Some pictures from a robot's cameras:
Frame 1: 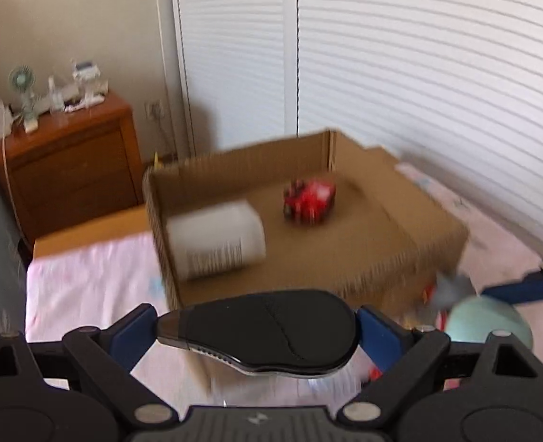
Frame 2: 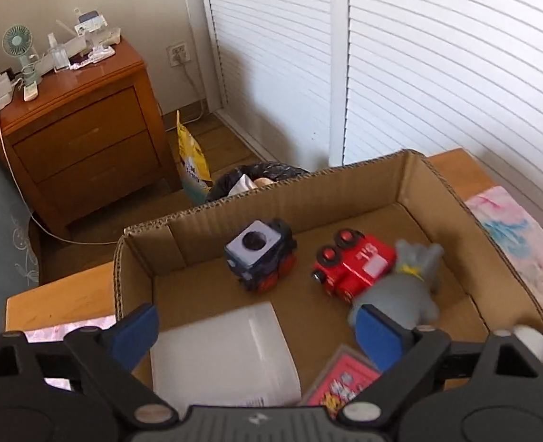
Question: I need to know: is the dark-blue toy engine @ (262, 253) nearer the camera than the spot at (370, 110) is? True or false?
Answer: true

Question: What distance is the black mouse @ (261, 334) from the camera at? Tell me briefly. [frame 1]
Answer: Approximately 13.7 cm.

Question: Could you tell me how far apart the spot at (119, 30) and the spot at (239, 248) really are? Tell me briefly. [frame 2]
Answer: About 108.0 cm, straight-line.

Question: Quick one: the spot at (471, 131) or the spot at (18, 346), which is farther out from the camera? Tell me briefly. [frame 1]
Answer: The spot at (471, 131) is farther.

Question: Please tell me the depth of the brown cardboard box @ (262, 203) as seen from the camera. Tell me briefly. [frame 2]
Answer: I'd estimate 27.1 cm.

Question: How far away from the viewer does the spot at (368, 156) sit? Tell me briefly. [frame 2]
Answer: Somewhere near 71.9 cm.

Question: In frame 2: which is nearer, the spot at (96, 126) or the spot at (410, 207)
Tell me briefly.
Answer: the spot at (410, 207)

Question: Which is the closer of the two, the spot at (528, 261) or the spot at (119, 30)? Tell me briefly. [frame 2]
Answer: The spot at (528, 261) is nearer the lens.

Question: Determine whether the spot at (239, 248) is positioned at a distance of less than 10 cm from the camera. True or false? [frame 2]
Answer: false

